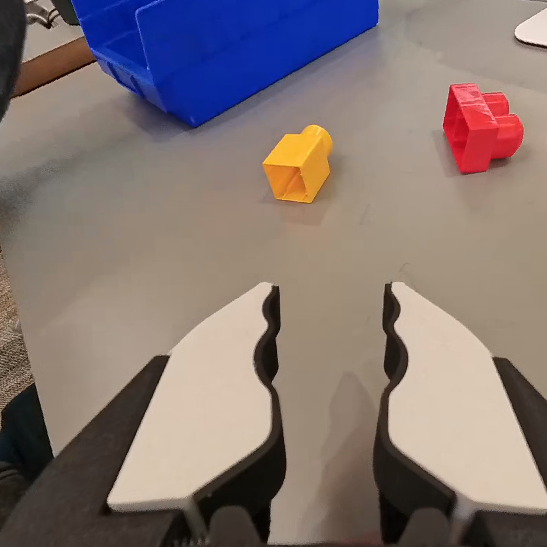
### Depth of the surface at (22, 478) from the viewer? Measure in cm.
Roughly 30.9cm.

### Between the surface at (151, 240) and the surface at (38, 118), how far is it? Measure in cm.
Roughly 37.7cm.

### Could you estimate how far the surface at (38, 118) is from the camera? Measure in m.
Roughly 0.580m.

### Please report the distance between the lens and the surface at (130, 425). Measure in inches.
Roughly 3.0in.

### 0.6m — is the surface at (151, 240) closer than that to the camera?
Yes.

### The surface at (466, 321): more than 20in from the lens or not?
No.

